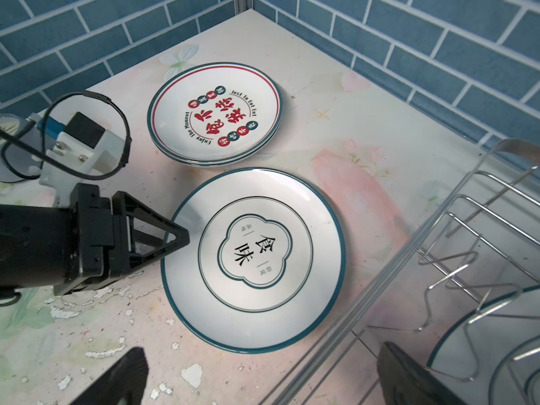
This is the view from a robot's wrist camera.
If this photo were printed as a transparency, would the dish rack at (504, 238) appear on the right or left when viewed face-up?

right

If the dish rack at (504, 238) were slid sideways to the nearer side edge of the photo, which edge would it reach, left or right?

right

